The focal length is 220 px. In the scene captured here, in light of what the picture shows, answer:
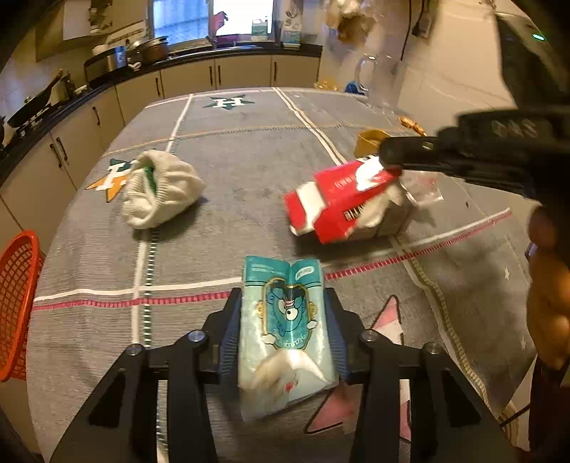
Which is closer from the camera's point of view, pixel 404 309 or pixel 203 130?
pixel 404 309

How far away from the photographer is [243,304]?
106 millimetres

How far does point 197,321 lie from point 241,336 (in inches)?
1.65

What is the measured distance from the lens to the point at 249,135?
276 mm

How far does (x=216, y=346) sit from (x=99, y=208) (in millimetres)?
209

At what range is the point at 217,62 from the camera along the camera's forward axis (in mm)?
1015

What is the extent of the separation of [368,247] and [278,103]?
1.165 feet

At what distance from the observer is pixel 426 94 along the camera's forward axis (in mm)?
487

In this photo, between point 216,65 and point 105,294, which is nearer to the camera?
point 105,294

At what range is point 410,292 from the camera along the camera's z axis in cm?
14.1

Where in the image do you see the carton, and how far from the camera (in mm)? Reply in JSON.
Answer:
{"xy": [342, 203], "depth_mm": 133}

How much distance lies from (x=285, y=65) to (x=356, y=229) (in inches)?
59.07

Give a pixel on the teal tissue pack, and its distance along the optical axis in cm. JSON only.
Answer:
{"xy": [285, 335], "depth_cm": 9.9}

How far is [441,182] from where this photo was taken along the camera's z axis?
0.25m

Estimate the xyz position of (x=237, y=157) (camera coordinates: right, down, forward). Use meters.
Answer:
(-0.052, -0.090, 0.236)

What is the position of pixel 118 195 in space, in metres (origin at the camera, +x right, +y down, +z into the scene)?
(-0.180, -0.045, 0.185)

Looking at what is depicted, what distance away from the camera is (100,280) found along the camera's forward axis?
0.12 meters

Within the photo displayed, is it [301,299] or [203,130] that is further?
[203,130]

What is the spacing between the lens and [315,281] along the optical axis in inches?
4.66
